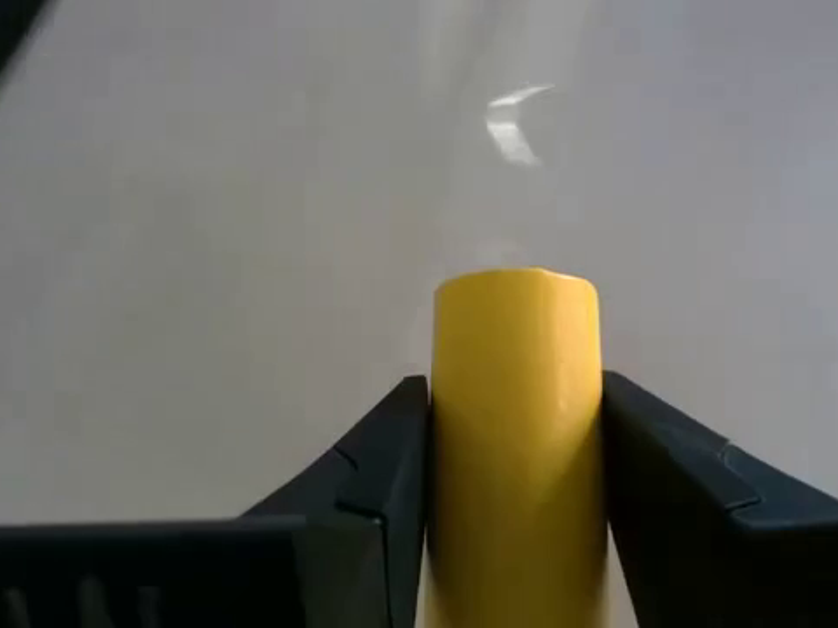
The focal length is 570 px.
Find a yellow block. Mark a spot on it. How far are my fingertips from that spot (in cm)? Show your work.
Where the fingertips would meet: pixel (525, 406), depth ≈ 10.9 cm
Yellow block: pixel (517, 419), depth ≈ 8.2 cm
Ahead = object depth - fingertip depth = 8.2 - 10.9 = -2.7 cm
Right of the fingertips ≈ -0.4 cm
Down from the fingertips ≈ -0.3 cm
Total distance = √(ahead² + right² + down²) = √((-2.7)² + (-0.4)² + (-0.3)²) = 2.7 cm
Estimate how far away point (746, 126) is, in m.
0.17
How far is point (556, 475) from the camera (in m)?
0.08
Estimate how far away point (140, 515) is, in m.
0.13
